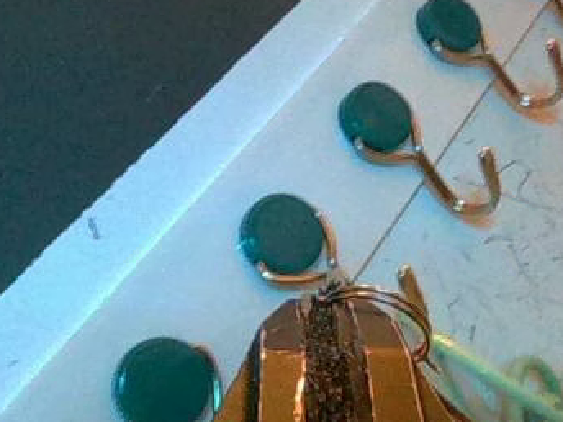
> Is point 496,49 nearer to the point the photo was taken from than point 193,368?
No.
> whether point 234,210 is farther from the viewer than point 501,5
No.
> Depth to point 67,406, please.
125 mm.
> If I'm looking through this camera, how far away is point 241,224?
148 mm.
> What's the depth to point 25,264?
131 mm.
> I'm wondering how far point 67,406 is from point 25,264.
30 mm.
